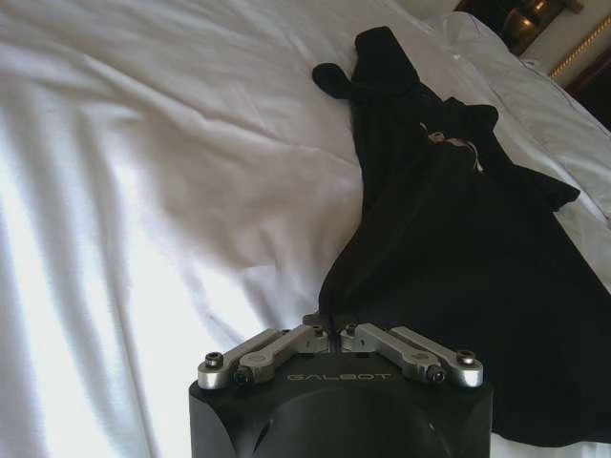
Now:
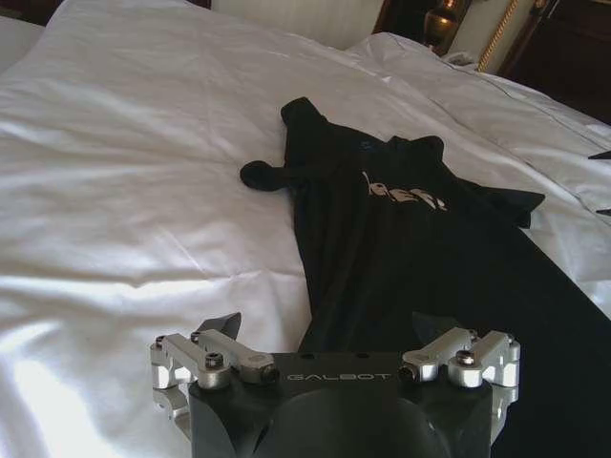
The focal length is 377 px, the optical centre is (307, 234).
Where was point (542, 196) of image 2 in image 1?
[577, 193]
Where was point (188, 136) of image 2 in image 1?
[269, 26]
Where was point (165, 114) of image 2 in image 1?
[252, 0]
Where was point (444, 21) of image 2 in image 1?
[527, 23]
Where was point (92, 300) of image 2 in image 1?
[170, 112]
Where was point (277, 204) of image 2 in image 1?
[340, 108]
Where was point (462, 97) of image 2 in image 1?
[525, 95]
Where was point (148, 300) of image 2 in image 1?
[217, 132]
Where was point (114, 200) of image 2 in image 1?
[198, 46]
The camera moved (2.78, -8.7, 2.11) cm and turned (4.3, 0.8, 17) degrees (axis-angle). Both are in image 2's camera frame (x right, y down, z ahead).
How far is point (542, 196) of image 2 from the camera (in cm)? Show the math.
Match in image 1: (577, 193)
Lens distortion: small
Corrected for the turn = (577, 193) rotated by (-4.3, -0.8, -17) degrees = (547, 147)
Parallax in y = 147 - 196 = -49 px
Pixels from centre = 147 - 234 = -87 px
Depth = (focal length · move down - pixels from centre · move ahead) / parallax = (377 · (-8.7) - (-87) · 2.11) / (-49) = (-3279.9 - (-183.57)) / (-49) = -3096.33 / (-49) = 63.2 cm
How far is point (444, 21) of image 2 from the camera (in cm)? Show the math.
Match in image 1: (527, 23)
Lens distortion: small
Corrected for the turn = (527, 23) rotated by (-4.3, -0.8, -17) degrees = (447, 9)
Parallax in y = 9 - 21 = -12 px
Pixels from centre = 9 - 234 = -225 px
Depth = (focal length · move down - pixels from centre · move ahead) / parallax = (377 · (-8.7) - (-225) · 2.11) / (-12) = (-3279.9 - (-474.75)) / (-12) = -2805.15 / (-12) = 233.8 cm
